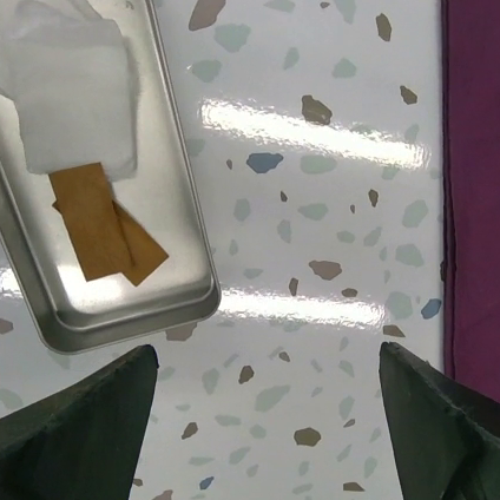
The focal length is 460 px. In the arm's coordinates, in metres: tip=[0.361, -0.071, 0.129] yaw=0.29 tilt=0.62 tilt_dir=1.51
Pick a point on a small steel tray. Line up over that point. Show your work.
Small steel tray: pixel (80, 315)
Going straight down, the gripper lands at: (226, 266)
Gap right in the picture ≈ -0.079 m
Gap up in the picture ≈ -0.022 m
Picture right, in the arm's axes = (cos(yaw), sin(yaw)) = (cos(0.29), sin(0.29)) = (0.958, 0.286)
Picture up, in the arm's axes = (-sin(yaw), cos(yaw)) = (-0.286, 0.958)
Move = gap right × picture right + gap up × picture up = -0.079 × (0.958, 0.286) + (-0.022) × (-0.286, 0.958) = (-0.069, -0.044) m
Target = tip + move = (0.361, -0.071) + (-0.069, -0.044) = (0.292, -0.115) m
Distance to move = √((-0.069)² + (-0.044)²) = 0.082 m
Already lined up (within 0.02 m)? 0.082 ≥ 0.02, so no
